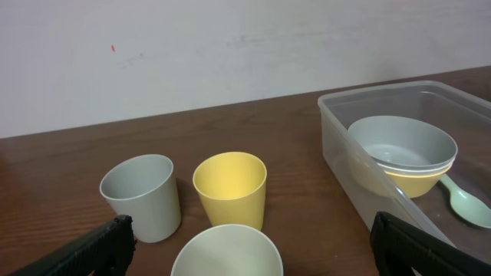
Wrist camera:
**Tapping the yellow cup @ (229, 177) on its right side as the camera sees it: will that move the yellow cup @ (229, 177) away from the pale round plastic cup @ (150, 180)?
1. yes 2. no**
2

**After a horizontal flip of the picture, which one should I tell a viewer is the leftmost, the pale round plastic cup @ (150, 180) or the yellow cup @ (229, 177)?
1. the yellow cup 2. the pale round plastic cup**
1

